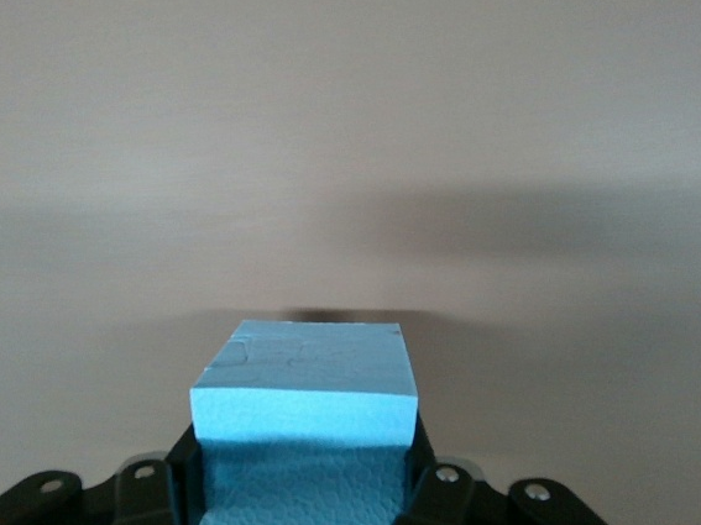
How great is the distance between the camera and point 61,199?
203mm

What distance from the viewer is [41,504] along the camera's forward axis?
9.8 cm

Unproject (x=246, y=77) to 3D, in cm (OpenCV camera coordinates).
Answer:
(-4.2, -7.5, 19.3)

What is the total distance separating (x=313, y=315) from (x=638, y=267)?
13.3 cm

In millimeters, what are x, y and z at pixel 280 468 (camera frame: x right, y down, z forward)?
(-20, 57, 131)

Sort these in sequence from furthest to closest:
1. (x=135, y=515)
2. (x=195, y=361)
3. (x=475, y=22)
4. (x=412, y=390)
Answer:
(x=195, y=361), (x=475, y=22), (x=412, y=390), (x=135, y=515)

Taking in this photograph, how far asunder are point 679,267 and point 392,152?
12.3cm

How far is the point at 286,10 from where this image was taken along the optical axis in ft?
0.619

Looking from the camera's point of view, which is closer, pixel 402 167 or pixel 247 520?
pixel 247 520

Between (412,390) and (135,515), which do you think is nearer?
(135,515)

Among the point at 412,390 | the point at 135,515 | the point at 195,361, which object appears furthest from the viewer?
the point at 195,361

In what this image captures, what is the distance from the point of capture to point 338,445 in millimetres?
130

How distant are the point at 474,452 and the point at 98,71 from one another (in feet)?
0.741

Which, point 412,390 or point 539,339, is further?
point 539,339

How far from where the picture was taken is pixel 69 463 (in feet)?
0.715

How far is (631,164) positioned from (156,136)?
0.627 ft

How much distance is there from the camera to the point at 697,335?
19.4cm

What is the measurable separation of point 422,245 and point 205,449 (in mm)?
112

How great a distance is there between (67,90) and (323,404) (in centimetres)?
17.2

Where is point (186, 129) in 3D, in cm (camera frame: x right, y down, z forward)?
(-6.8, -5.5, 19.7)

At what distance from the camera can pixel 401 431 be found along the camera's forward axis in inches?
5.06

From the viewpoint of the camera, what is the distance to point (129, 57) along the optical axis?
194 mm

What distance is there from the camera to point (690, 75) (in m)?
0.183
